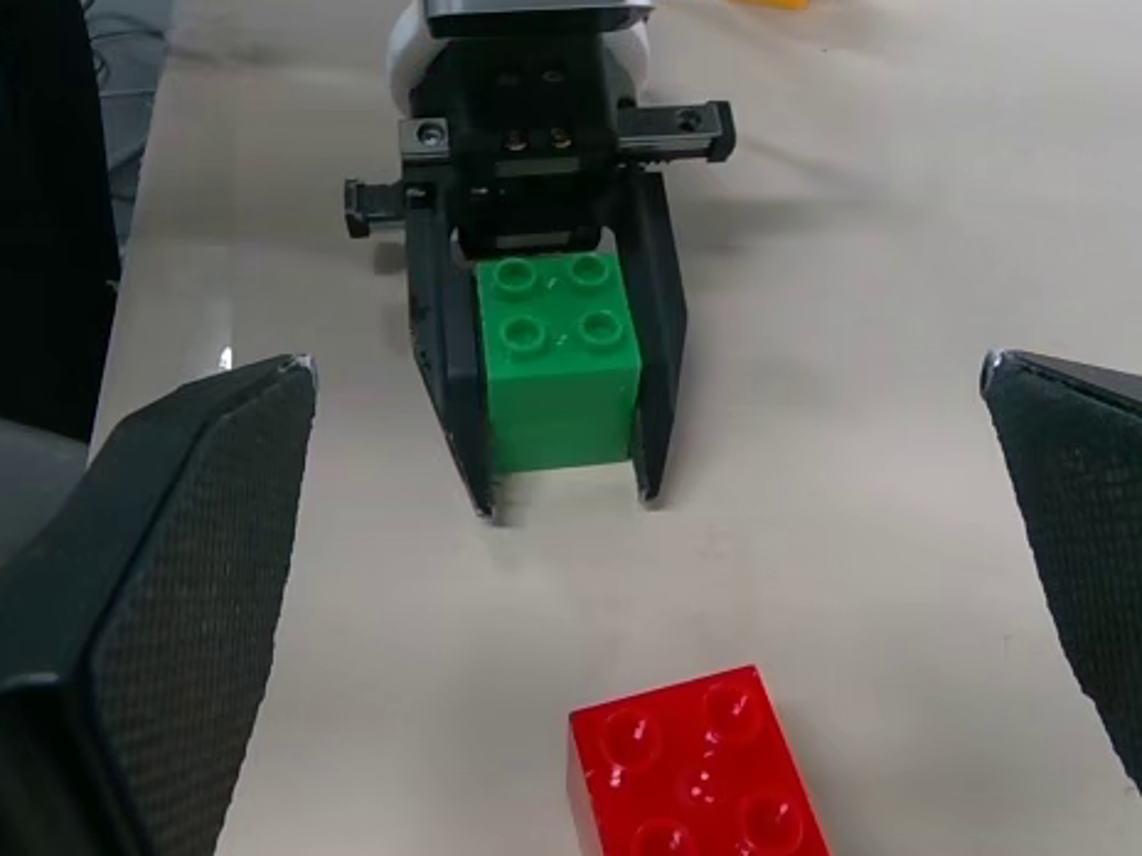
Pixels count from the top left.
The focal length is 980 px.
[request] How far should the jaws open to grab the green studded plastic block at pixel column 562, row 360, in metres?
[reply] Roughly 0.030 m.
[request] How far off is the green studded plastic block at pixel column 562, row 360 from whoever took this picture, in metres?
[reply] Close to 0.192 m.
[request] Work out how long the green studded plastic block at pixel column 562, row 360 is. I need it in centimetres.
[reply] Estimated 4.5 cm.
